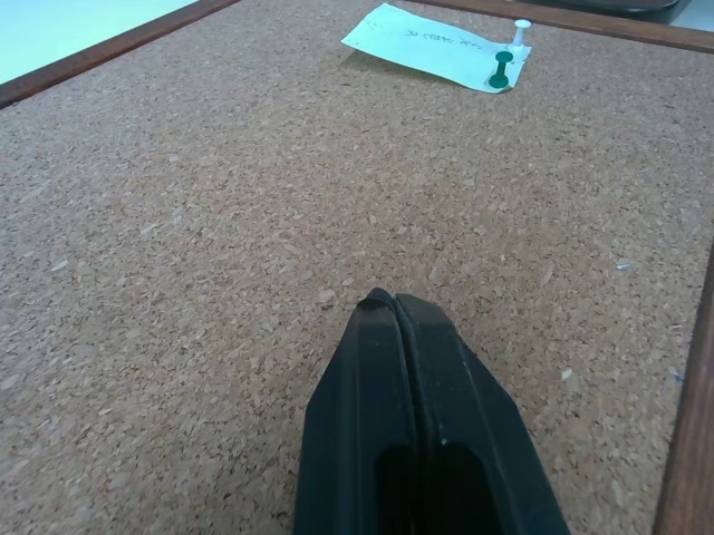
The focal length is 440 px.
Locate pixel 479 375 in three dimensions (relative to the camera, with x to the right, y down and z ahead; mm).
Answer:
(21, 18, 75)

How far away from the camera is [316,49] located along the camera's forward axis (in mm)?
212

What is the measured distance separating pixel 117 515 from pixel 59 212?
0.10m

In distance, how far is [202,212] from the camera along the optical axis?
137mm

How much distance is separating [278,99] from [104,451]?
14.3 cm

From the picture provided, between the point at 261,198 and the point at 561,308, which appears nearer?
the point at 561,308

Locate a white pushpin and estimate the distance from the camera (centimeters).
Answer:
(520, 29), 19.7 centimeters

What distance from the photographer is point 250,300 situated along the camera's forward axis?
114 millimetres

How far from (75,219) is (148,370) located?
68 mm

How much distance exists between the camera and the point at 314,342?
0.344ft

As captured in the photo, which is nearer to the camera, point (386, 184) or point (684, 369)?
point (684, 369)

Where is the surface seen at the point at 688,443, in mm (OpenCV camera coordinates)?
(65, 34, 85)

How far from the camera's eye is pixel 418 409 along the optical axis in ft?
0.21

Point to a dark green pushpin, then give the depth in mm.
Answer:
(501, 74), 178 mm

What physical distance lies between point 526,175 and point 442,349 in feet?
0.29

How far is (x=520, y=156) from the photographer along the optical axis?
0.490 ft

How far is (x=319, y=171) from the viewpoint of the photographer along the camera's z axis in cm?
14.8

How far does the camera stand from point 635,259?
0.12m

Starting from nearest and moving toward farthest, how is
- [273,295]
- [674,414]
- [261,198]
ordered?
[674,414]
[273,295]
[261,198]
